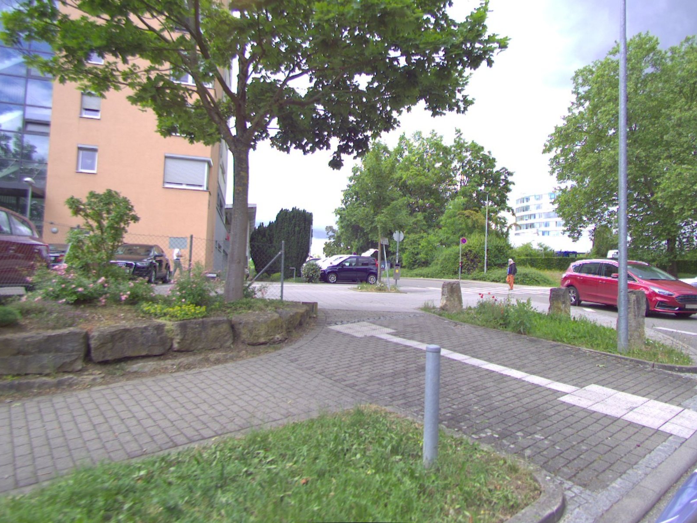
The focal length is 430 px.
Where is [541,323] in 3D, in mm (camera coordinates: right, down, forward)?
(3730, 1146, 8257)

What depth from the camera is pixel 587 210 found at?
33932 mm

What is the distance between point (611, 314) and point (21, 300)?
1381 centimetres

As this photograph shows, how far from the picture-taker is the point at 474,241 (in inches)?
1290

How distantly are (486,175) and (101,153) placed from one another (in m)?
35.5

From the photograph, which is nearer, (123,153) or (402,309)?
(402,309)

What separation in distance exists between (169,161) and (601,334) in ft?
72.4

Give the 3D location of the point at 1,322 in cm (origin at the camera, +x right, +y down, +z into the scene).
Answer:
(-378, 64, 485)

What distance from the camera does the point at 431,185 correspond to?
47998 millimetres

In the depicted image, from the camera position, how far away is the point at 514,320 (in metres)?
8.18

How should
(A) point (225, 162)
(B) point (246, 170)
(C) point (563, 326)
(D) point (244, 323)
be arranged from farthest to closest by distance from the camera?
(A) point (225, 162)
(C) point (563, 326)
(B) point (246, 170)
(D) point (244, 323)

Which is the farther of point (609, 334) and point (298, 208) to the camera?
point (298, 208)

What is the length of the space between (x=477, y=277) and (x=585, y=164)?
1209 centimetres

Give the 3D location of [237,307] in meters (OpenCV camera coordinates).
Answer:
(-1.73, 0.70, 6.82)

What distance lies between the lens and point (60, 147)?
21983 mm

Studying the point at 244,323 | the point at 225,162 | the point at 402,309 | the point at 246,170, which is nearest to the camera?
the point at 244,323

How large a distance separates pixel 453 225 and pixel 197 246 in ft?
118

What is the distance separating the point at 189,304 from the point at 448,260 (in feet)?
102

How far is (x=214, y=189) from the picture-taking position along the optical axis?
28022mm

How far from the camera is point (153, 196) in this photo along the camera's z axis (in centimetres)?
2286

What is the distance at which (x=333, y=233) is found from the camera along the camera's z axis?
2811 inches

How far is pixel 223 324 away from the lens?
6029mm
